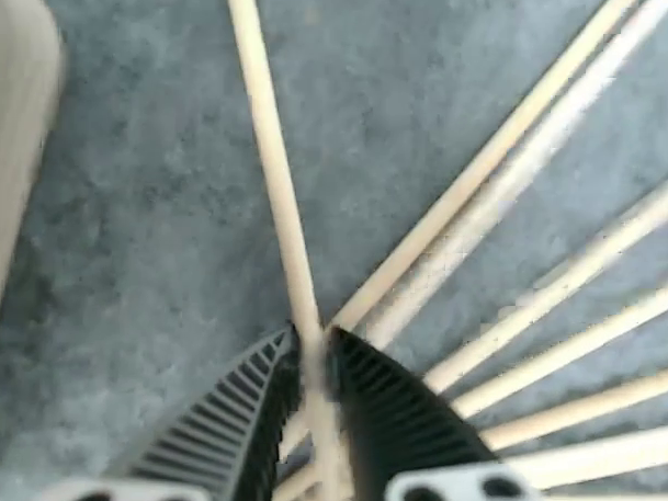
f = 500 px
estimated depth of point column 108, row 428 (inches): 5
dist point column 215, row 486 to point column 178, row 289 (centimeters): 6
